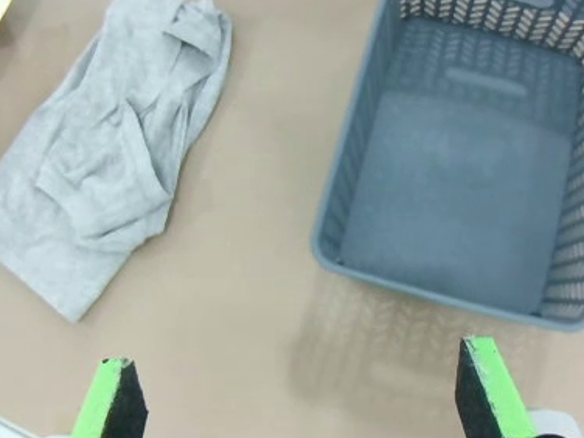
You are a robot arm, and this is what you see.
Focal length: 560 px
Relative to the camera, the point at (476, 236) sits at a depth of fifty-one centimetres.
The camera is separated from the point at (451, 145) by fifty-three centimetres.
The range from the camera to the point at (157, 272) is fifty-six centimetres.
